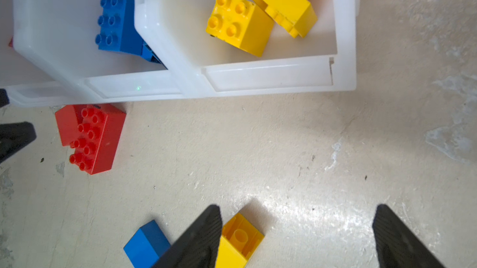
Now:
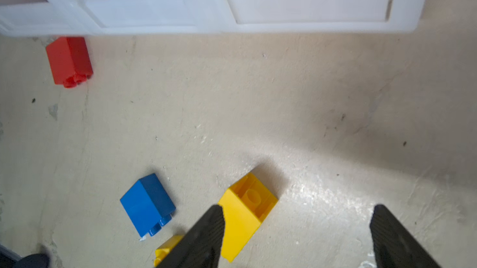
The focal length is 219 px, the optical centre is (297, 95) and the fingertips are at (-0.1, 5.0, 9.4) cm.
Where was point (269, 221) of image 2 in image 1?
[258, 256]
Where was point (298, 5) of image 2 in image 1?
[262, 77]
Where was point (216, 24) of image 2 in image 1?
[199, 92]
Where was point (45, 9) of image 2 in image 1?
[54, 86]
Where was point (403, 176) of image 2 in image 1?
[367, 206]
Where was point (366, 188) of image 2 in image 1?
[338, 220]
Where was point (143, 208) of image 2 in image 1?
[144, 254]
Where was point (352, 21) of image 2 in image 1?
[306, 85]
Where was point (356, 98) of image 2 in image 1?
[322, 141]
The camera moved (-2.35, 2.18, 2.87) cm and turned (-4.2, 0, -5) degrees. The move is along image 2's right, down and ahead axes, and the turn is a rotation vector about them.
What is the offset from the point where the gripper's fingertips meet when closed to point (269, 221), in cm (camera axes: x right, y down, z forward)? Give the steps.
Match in image 1: (258, 256)
Lens distortion: small
Without the rotation = (258, 256) rotated by (4.2, 0, 5) degrees = (247, 229)
Disparity in x = 247 − 269 = -22 px
Pixels from centre = 247 − 297 = -50 px
Depth = (focal length × move right − pixels from centre × move ahead) ÷ disparity = (219 × (-2.35) − (-50) × 2.87) ÷ (-22) = (-514.65 − (-143.5)) ÷ (-22) = -371.15 ÷ (-22) = 16.9 cm
Right of the camera ≈ -2.2 cm
Down from the camera ≈ 9.1 cm
From the fingertips = (right, down, depth) − fingertips = (-2.2, 9.1, 16.9) − (-0.1, 5.0, 9.4) = (-2.1, 4.1, 7.5) cm
Would the fingertips close on that exact spot? no
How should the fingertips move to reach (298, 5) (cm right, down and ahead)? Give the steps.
Match in image 1: (262, 77)
Lens distortion: small, but non-square pixels can throw off triangulation
Estimated depth ≈ 12.3 cm
Right of the camera ≈ 0.1 cm
Down from the camera ≈ -4.7 cm
From the fingertips = (right, down, depth) − fingertips = (0.1, -4.7, 12.3) − (-0.1, 5.0, 9.4) = (0.2, -9.7, 2.9) cm
Would the fingertips close on that exact spot? no
